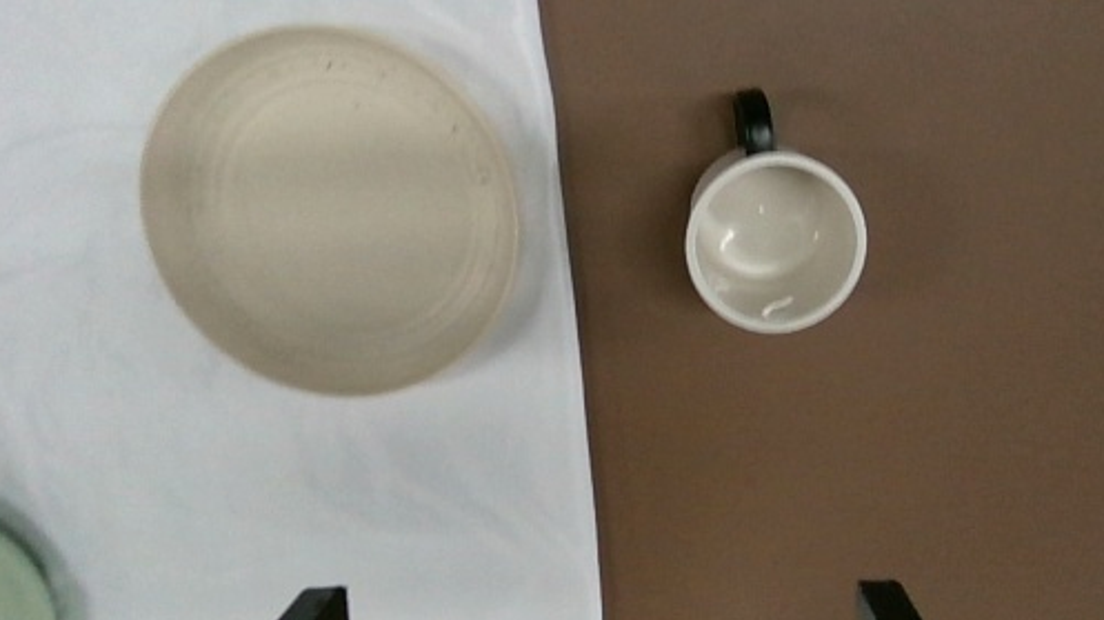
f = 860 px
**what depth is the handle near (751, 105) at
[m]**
The camera is 0.481 meters from the handle near (751, 105).

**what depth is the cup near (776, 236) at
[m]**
The camera is 0.545 meters from the cup near (776, 236).

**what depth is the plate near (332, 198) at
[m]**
The camera is 0.538 meters from the plate near (332, 198).

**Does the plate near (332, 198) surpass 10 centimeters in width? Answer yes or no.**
yes

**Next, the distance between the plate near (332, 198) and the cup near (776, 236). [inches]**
About 11.0 inches apart.

